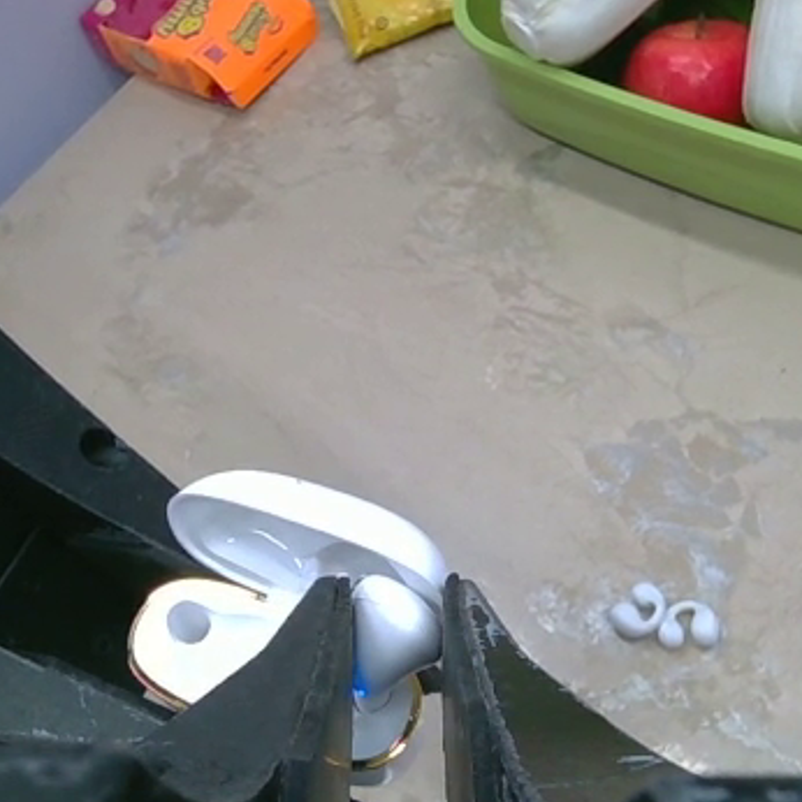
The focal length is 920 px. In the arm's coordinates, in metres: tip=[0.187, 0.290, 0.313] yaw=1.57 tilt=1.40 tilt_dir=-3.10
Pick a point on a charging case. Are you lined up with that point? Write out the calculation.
Charging case: pixel (267, 531)
Going straight down, the gripper lands at: (399, 598)
Error right in the image ≈ -0.021 m
Error up in the image ≈ 0.011 m
Image right, in the arm's axes = (cos(yaw), sin(yaw)) = (cos(1.57), sin(1.57)) = (0.001, 1.000)
Image up, in the arm's axes = (-sin(yaw), cos(yaw)) = (-1.000, 0.001)
Move = error right × image right + error up × image up = -0.021 × (0.001, 1.000) + 0.011 × (-1.000, 0.001) = (-0.011, -0.021) m
New position = tip + move = (0.187, 0.290) + (-0.011, -0.021) = (0.176, 0.269) m
Distance to move = √((-0.011)² + (-0.021)²) = 0.024 m
Lined up (within 0.02 m)? 0.024 ≥ 0.02, so no
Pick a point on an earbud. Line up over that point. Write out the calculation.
Earbud: pixel (397, 626)
Going straight down, the gripper lands at: (399, 598)
Error right in the image ≈ 0.001 m
Error up in the image ≈ -0.007 m
Image right, in the arm's axes = (cos(yaw), sin(yaw)) = (cos(1.57), sin(1.57)) = (0.001, 1.000)
Image up, in the arm's axes = (-sin(yaw), cos(yaw)) = (-1.000, 0.001)
Move = error right × image right + error up × image up = 0.001 × (0.001, 1.000) + (-0.007) × (-1.000, 0.001) = (0.007, 0.001) m
New position = tip + move = (0.187, 0.290) + (0.007, 0.001) = (0.194, 0.291) m
Distance to move = √(0.007² + 0.001²) = 0.007 m
Lined up before moving (within 0.02 m)? 0.007 < 0.02, so yes
